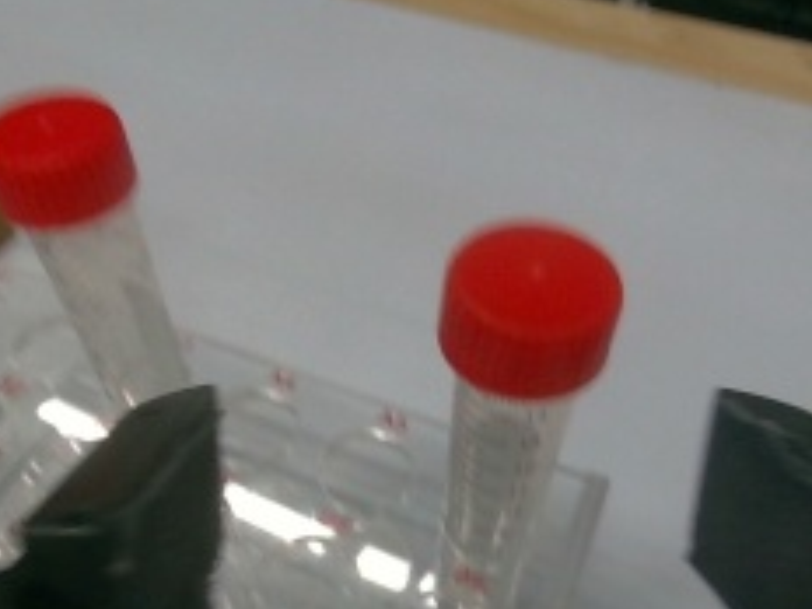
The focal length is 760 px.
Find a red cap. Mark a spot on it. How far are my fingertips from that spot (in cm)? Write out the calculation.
Where the fingertips would meet: at (443, 442), depth ≈ 11.2 cm
Red cap: at (530, 299), depth ≈ 8.5 cm
Ahead = object depth − fingertip depth = 8.5 − 11.2 = -2.7 cm
Right of the fingertips ≈ 0.8 cm
Down from the fingertips ≈ -1.8 cm
Total distance = √(ahead² + right² + down²) = √((-2.7)² + 0.8² + (-1.8)²) = 3.3 cm
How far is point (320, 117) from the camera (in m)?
0.328
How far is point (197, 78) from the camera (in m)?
0.347
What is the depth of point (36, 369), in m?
0.153
